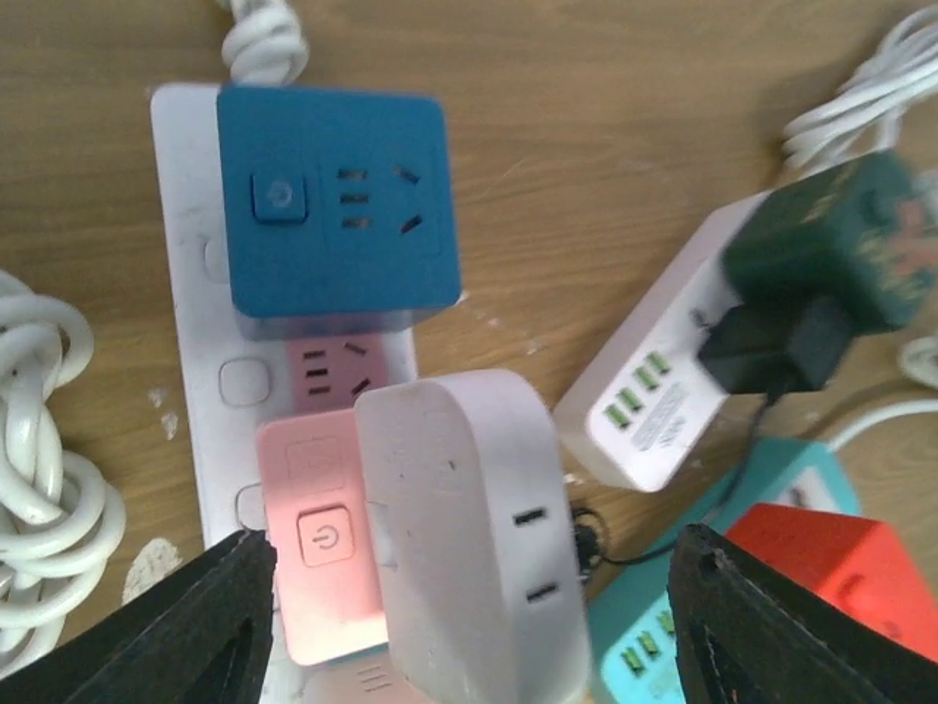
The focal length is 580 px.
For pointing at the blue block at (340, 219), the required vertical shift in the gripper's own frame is up.
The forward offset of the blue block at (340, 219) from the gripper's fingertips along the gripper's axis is 76 mm.
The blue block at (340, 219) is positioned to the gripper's left.
